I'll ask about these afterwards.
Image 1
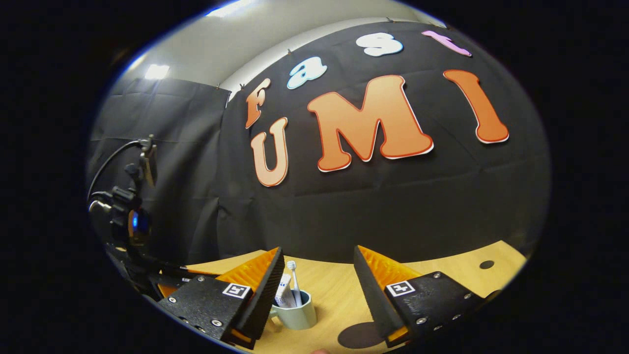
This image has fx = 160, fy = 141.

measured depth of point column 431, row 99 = 30.1 centimeters
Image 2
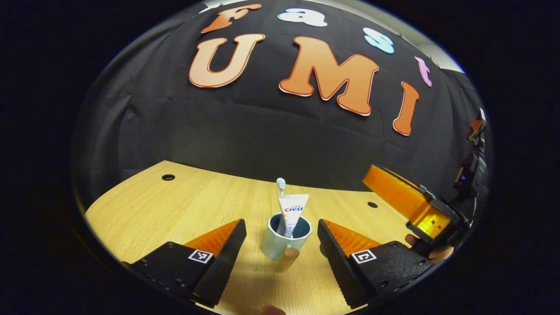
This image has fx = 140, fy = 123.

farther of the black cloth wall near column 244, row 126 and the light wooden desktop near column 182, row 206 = the black cloth wall
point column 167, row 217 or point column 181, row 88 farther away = point column 181, row 88
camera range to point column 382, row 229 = 33.4 centimeters
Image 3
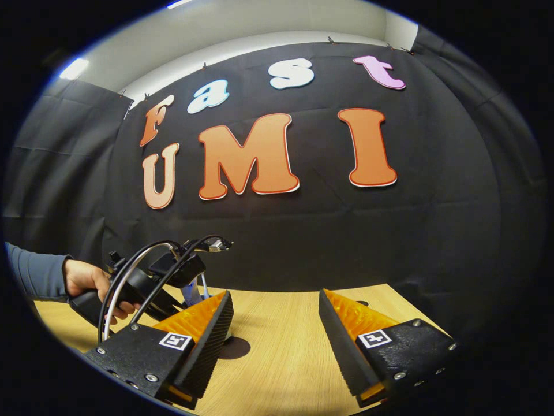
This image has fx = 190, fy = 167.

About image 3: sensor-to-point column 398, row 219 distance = 47.4 centimeters
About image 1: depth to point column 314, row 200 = 56.0 centimeters
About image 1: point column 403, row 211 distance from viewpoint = 38.9 centimeters
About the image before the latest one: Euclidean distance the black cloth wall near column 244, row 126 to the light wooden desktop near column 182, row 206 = 38.3 centimeters
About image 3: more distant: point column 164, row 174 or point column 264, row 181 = point column 164, row 174
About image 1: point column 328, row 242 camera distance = 53.4 centimeters
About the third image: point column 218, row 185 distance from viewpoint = 62.9 centimeters
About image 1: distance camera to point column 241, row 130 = 88.2 centimeters
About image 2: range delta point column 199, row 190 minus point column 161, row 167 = -7.8 centimeters
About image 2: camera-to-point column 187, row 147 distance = 54.6 centimeters
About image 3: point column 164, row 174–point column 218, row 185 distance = 33.2 centimeters
